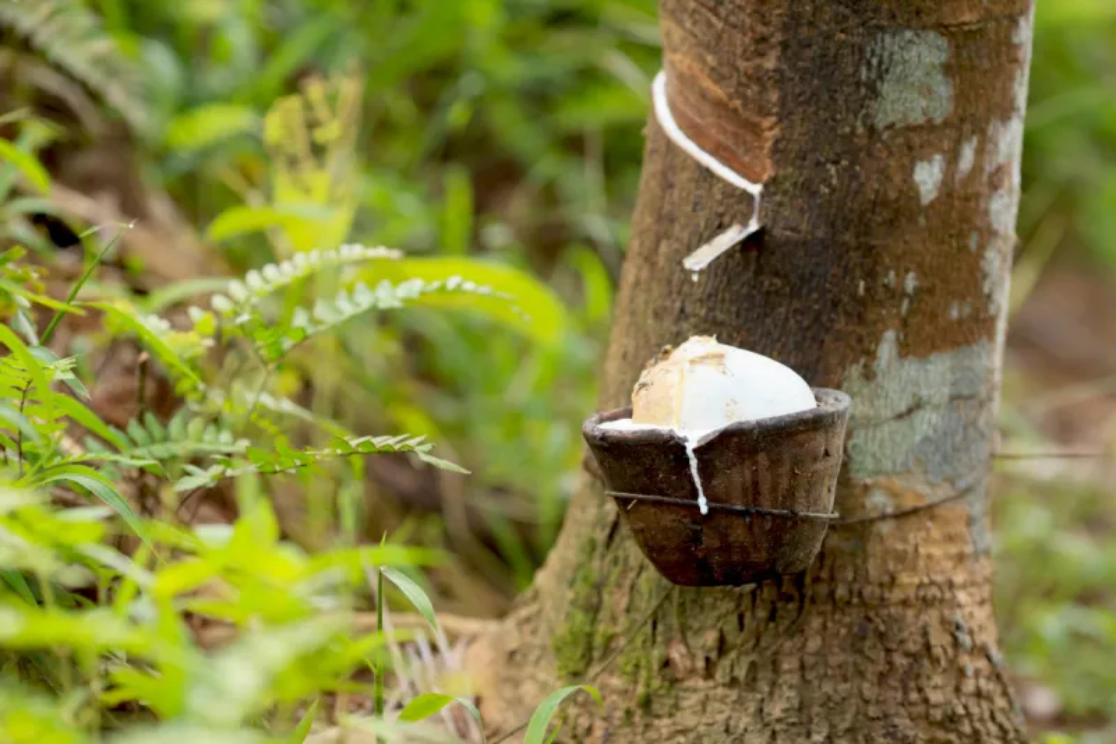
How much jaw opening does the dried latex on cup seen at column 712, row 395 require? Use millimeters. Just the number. 103
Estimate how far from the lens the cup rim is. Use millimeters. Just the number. 846
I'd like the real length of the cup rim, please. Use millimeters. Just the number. 132
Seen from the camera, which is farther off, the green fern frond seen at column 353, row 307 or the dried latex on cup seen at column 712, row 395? green fern frond
